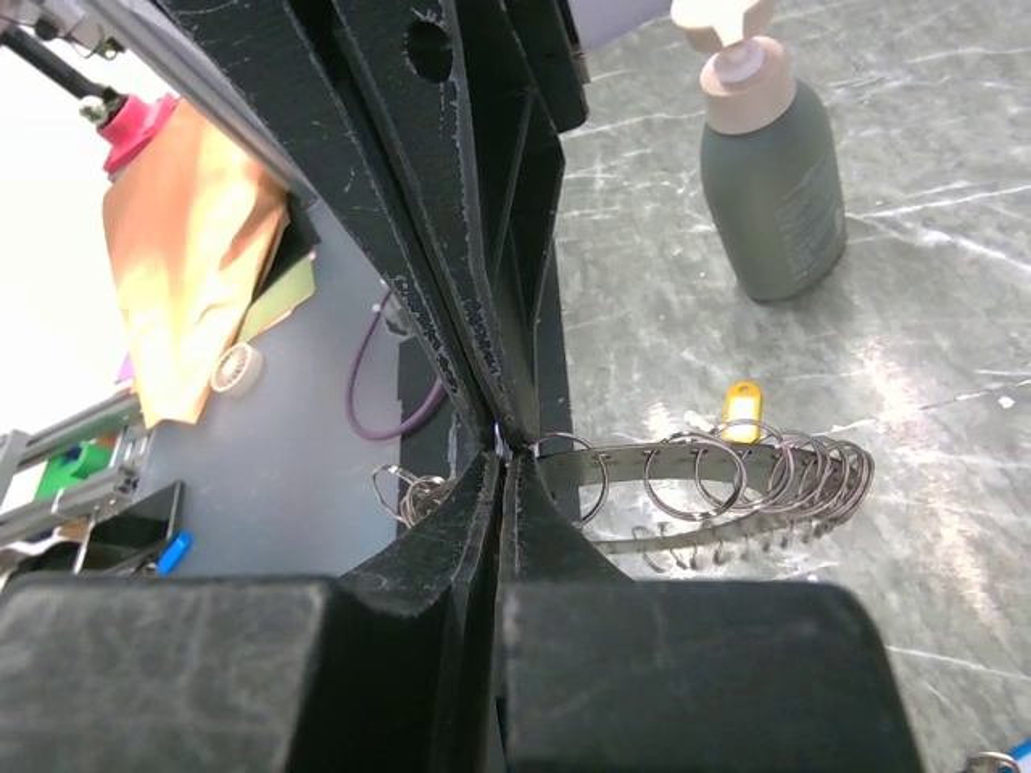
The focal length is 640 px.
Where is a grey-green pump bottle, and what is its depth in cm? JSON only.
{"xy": [770, 184], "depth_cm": 35.1}
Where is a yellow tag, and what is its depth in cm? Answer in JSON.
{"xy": [743, 403], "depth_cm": 41.3}
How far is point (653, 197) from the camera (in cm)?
54.1
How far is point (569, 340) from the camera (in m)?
0.513
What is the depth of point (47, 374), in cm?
99.8
